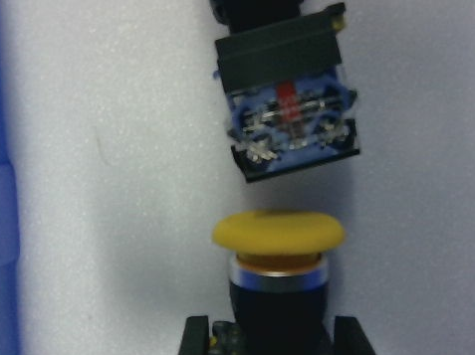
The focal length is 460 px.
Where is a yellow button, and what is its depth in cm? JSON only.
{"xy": [265, 232], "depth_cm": 13.2}
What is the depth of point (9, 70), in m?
0.153
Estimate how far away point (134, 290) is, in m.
0.157
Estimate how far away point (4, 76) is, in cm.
15.3
